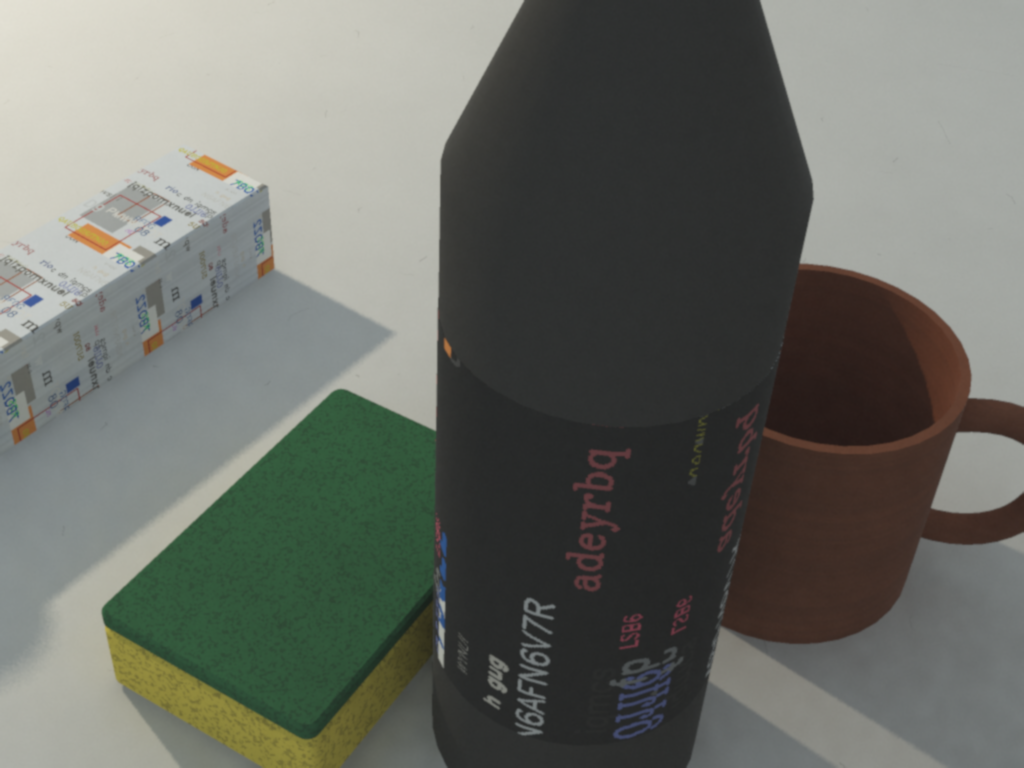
i need the depth for the sponge at column 293, row 592
In millimetres, please. Digits only.

414

Range to point column 210, row 389? In millimetres, please. Digits only.

521

Find the real distance, not the image one, between the sponge at column 293, row 592 and point column 623, row 652. In millimetres, please. Digits only.

110

How far from the camera would you say point column 623, row 652 is? In millimetres, please. Digits only.

347

What distance separates point column 267, row 684 from the camera? In millimetres, please. Digits only.

390

Compared to point column 219, row 246, how much farther from the lens is point column 113, row 142? In millimetres, please. Digits only.

95

Could you tell me how far apart point column 962, row 411 and point column 210, row 389 really are? In millimetres, please. Digits only.

256

